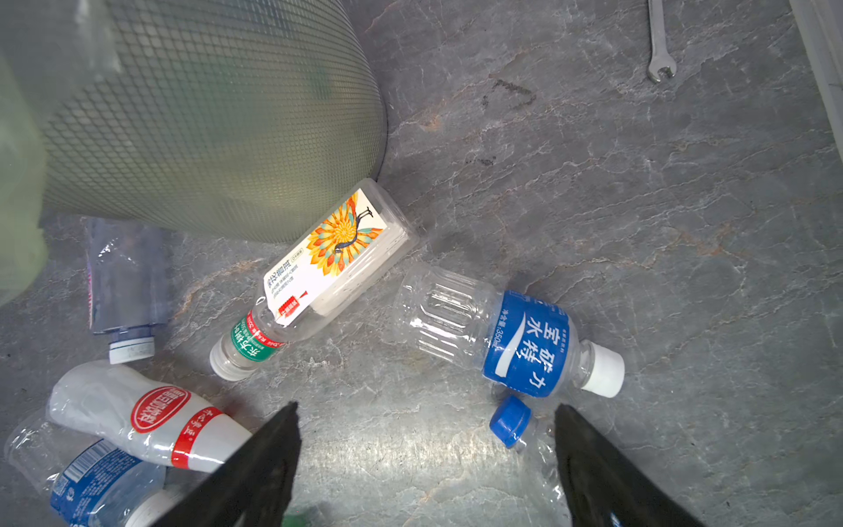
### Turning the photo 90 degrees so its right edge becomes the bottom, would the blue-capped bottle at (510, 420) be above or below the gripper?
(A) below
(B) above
(A)

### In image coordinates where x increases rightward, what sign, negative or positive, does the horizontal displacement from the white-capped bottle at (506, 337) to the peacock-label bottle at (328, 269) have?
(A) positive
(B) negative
(B)

